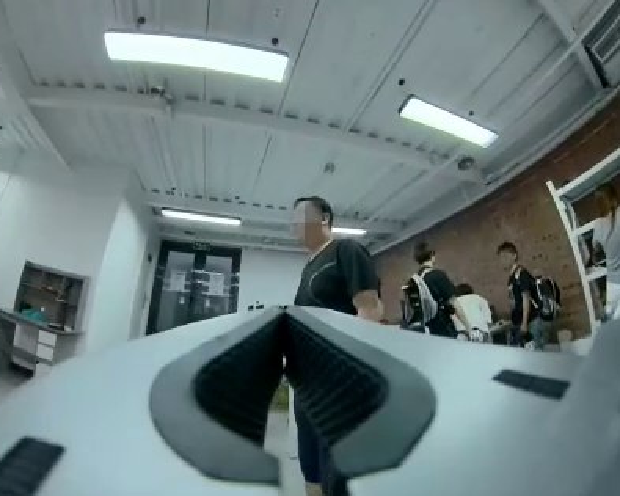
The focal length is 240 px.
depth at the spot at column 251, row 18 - 1.1 m
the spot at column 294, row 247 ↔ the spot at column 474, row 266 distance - 3.2 m
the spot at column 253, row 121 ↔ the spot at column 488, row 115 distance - 2.5 m
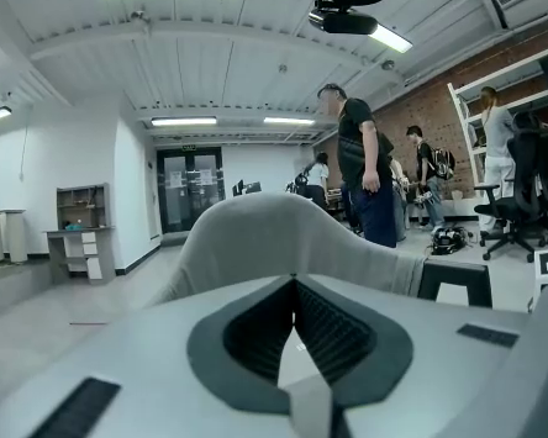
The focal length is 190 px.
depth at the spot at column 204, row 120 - 2.9 m
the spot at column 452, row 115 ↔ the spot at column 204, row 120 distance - 4.3 m
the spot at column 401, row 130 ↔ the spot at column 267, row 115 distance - 2.8 m
